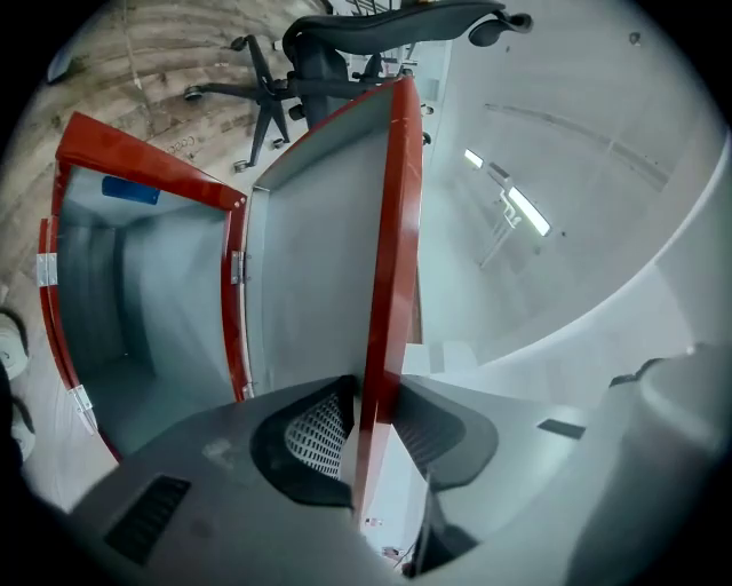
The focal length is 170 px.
Prompt: Depth estimate for the spot at (487, 303), please. Give it in m. Return JSON.
Response: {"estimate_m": 2.78}

Prompt: Depth estimate for the spot at (461, 216), please. Give it in m. Return JSON.
Response: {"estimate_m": 4.28}

Prompt: Depth estimate for the spot at (518, 277), please. Give it in m. Return JSON.
Response: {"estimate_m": 2.50}

Prompt: Depth estimate for the spot at (494, 230), please. Give it in m. Return JSON.
Response: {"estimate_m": 2.77}

Prompt: Depth estimate for the spot at (437, 220), please. Give it in m. Return JSON.
Response: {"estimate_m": 4.14}

Prompt: Depth estimate for the spot at (506, 354), please. Give it in m. Return JSON.
Response: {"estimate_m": 1.54}

Prompt: Work out how far the spot at (437, 220) is from the spot at (461, 216). Give it in m. Return JSON.
Response: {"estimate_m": 0.85}

